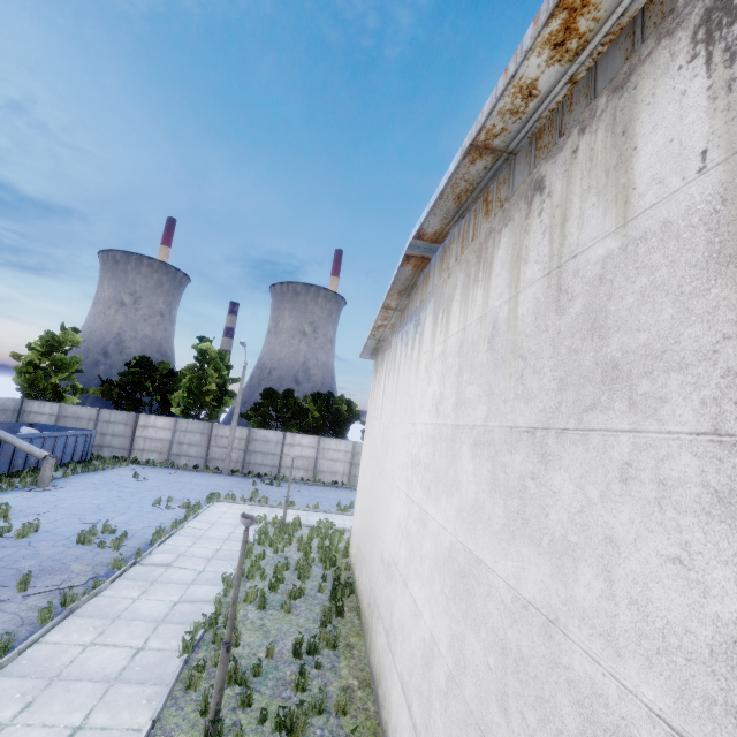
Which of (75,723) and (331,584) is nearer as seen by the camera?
(75,723)

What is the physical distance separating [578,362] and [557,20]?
103 inches

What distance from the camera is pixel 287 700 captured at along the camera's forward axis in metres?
6.19

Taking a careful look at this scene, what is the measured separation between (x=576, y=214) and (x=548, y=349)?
112cm

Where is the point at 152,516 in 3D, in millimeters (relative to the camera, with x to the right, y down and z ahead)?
(-9521, 6525, 16250)

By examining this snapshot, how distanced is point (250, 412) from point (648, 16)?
109ft

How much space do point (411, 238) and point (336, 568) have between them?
1059cm

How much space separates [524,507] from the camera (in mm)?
3146

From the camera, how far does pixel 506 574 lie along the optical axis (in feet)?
10.7

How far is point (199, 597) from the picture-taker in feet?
32.6

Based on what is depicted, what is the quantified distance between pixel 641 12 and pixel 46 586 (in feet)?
48.5

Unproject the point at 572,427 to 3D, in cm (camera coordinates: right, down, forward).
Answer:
(149, 43, 269)

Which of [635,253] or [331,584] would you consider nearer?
[635,253]

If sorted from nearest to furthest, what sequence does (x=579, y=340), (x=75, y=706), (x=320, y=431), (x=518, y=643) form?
(x=579, y=340)
(x=518, y=643)
(x=75, y=706)
(x=320, y=431)

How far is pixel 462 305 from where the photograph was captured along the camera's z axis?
5.48 metres

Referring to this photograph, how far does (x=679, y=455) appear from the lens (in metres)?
1.87

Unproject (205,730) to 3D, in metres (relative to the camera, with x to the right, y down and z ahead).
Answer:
(-2.47, 5.49, 5.58)

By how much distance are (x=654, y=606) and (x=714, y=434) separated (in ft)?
3.07

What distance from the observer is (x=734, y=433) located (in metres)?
1.64

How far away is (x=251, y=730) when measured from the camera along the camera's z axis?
604 cm

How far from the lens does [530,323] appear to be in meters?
3.50

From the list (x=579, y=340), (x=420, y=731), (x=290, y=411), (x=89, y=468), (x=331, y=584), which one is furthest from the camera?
(x=290, y=411)

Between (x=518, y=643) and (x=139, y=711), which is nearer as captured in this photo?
(x=518, y=643)
